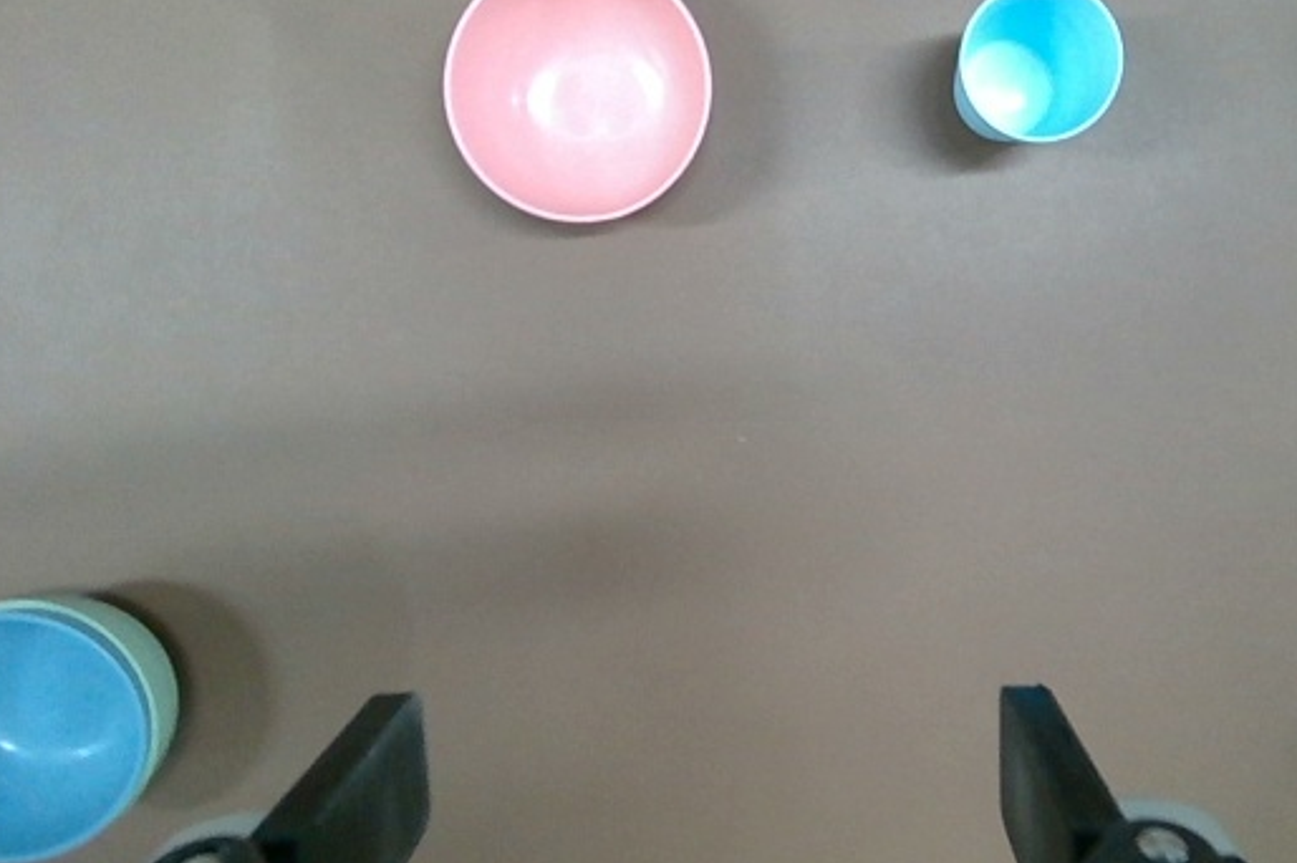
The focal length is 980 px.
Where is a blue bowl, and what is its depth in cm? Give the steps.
Pixel: (44, 733)
Edge pixels: (59, 622), (59, 854)
Size in the image = 854 - 622 = 232 px
Actual size ~ 12.2 cm
Depth = focal length * actual size / size in the image = 980 * 12.2 / 232 = 51.5 cm
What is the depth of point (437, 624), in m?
0.567
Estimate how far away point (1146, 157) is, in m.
0.539
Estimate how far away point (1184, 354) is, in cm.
54.8
